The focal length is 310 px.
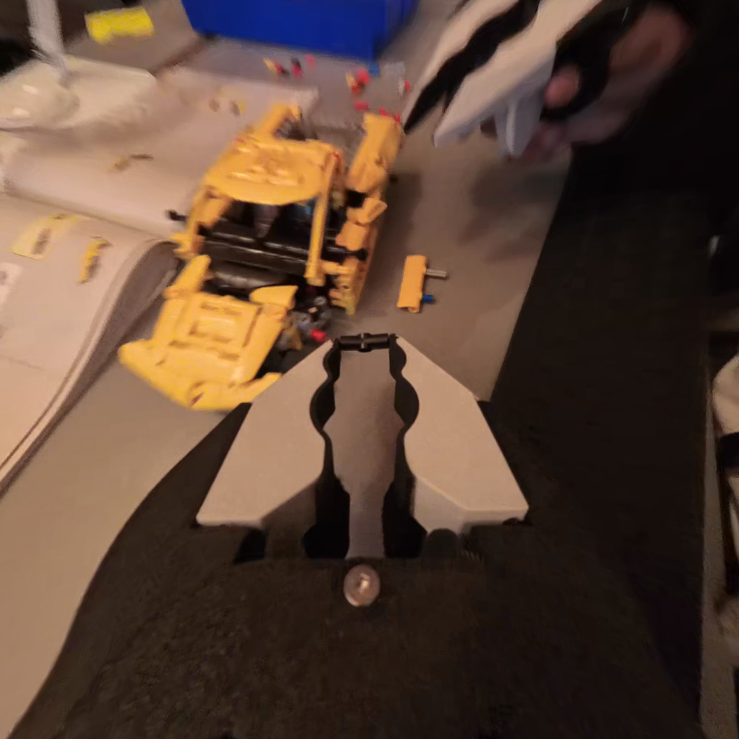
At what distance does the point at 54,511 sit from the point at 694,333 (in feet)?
1.206

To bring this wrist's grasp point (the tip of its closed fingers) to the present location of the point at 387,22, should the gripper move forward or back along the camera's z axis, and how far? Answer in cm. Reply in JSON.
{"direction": "forward", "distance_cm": 19.8}

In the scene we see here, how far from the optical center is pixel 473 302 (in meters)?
0.223

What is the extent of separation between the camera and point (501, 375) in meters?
0.188

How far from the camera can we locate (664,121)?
21.8 centimetres

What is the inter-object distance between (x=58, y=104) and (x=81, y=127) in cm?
7.9

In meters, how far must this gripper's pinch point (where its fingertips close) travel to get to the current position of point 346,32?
0.442

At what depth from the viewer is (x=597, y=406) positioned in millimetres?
164

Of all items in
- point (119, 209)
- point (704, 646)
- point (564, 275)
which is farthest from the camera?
point (119, 209)

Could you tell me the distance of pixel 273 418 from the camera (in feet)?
0.290

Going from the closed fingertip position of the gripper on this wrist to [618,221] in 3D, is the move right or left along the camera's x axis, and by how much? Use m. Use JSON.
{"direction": "right", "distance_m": 0.182}

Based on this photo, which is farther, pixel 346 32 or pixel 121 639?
pixel 346 32

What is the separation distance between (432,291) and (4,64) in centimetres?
269.8

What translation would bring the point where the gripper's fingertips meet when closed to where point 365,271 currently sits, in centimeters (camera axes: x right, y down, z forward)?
(-0.3, -5.8, 7.6)

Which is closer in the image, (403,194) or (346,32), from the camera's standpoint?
(403,194)

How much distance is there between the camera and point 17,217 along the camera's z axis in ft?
0.731

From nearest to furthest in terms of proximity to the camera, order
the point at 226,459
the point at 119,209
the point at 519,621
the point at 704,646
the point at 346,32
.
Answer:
the point at 519,621, the point at 226,459, the point at 704,646, the point at 119,209, the point at 346,32

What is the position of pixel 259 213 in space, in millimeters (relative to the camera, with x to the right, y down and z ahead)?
(-81, -114, 227)

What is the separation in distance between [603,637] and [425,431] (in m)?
0.049

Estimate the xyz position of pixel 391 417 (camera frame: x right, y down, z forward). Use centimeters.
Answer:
(1.3, 2.9, 18.7)

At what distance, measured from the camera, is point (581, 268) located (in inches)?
8.26

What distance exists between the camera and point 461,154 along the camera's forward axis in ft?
0.987

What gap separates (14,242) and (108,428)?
0.508 feet

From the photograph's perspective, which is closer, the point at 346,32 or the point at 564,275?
the point at 564,275

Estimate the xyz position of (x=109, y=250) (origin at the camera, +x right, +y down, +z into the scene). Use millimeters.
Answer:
(-175, -80, 209)

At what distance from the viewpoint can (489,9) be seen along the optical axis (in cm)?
17.1

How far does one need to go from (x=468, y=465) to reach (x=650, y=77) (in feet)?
0.950
